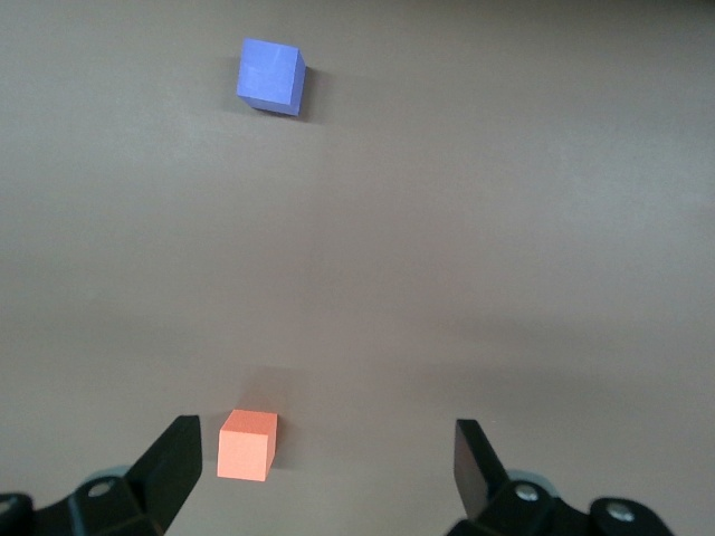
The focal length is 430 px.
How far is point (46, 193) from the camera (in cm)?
54.0
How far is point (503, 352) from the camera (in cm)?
57.0
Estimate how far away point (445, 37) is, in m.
0.513
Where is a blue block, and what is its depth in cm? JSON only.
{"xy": [272, 72], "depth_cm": 46.1}
